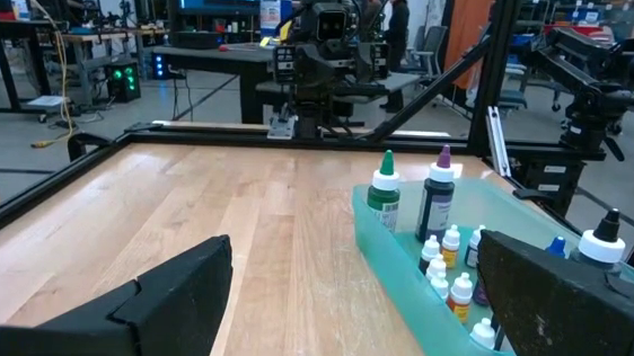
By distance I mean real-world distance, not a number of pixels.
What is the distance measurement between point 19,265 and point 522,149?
83.8 cm

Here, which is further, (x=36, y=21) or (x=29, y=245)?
(x=36, y=21)

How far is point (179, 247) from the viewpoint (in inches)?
16.38

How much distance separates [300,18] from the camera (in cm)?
59.9

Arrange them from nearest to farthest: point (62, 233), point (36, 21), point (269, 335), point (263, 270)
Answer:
point (269, 335)
point (263, 270)
point (62, 233)
point (36, 21)

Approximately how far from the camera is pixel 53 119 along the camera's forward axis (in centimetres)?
353.6

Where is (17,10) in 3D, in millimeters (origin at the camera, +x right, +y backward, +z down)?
(-2820, -3411, -1577)

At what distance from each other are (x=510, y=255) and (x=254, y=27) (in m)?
1.45

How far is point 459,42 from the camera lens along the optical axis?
337.3cm

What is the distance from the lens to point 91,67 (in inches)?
141.93

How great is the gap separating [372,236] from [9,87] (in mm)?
4486

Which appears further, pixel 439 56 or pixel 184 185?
pixel 439 56

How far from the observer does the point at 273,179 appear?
60.6 cm

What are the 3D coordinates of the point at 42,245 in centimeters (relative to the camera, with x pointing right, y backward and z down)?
(-31.1, -41.0, 7.6)

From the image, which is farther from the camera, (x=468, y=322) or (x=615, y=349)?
(x=468, y=322)

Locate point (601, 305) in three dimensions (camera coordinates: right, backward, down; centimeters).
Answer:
(4.9, -6.3, 2.2)

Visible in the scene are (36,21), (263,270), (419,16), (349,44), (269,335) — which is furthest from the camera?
(419,16)

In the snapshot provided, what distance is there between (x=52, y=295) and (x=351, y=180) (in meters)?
0.42

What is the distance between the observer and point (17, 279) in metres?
0.35

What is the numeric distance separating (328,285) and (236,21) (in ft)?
4.09

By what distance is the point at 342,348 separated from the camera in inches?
11.66

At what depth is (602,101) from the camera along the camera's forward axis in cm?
67.5

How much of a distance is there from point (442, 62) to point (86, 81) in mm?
3496
